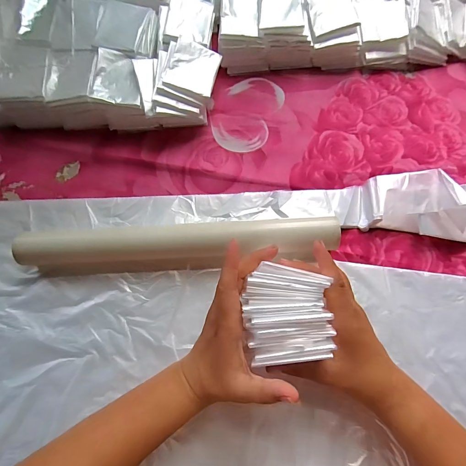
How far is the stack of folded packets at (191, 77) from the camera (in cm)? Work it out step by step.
Opposite edges: (187, 40), (187, 125)
True span ≈ 11.6 cm
Span in pixels = 125 − 40 = 85 px
Focal length ≈ 300 px
Distance from the camera = focal length × true span / span in pixels = 300 × 11.6 / 85 = 40.9 cm
